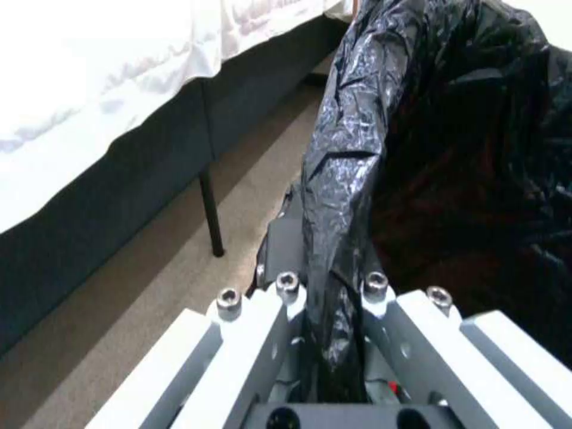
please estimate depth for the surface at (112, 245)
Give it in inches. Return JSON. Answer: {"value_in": 15.6}
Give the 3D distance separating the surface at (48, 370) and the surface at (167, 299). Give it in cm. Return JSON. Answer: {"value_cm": 21.4}
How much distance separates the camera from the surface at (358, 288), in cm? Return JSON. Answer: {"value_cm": 9.8}
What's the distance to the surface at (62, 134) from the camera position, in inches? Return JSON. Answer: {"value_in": 10.2}
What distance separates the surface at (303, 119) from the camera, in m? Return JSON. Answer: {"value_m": 1.178}
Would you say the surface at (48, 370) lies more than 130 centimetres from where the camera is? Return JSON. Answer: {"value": false}
